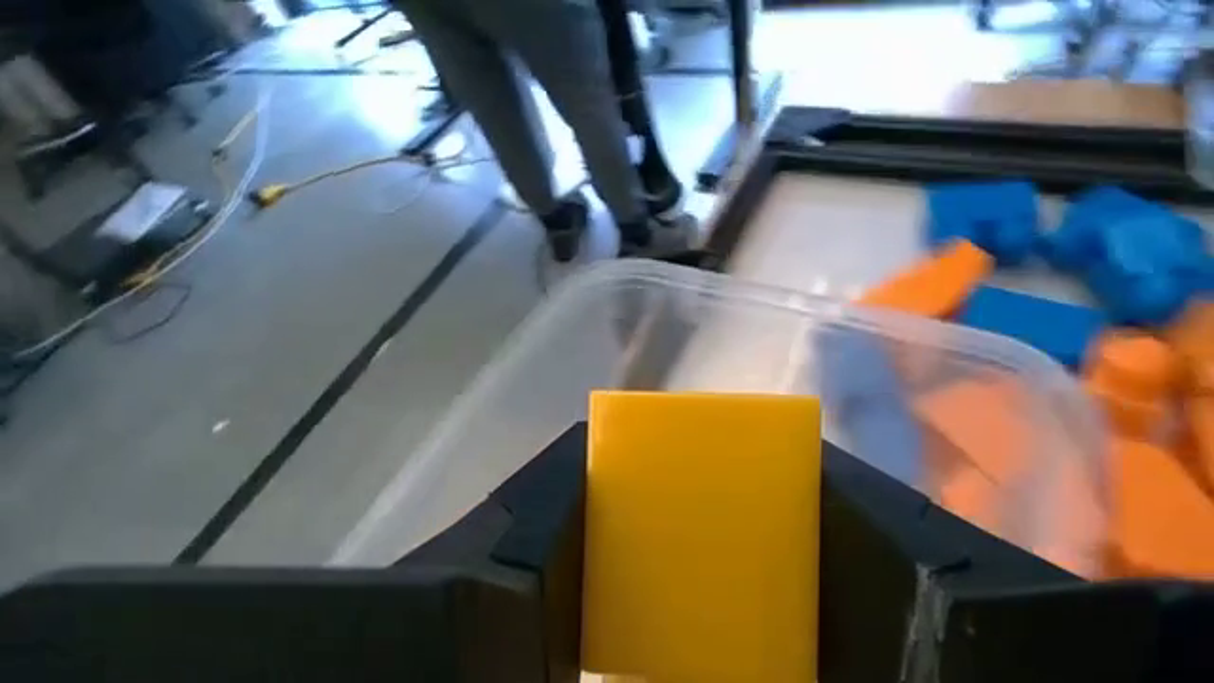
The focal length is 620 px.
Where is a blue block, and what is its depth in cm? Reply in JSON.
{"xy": [983, 211], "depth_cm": 40.3}
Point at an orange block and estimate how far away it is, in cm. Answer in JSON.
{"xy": [930, 291], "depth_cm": 36.7}
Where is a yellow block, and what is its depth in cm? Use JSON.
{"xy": [706, 458], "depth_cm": 8.2}
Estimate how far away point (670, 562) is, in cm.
8.0
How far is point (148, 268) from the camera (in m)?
2.473
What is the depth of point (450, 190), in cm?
236.5
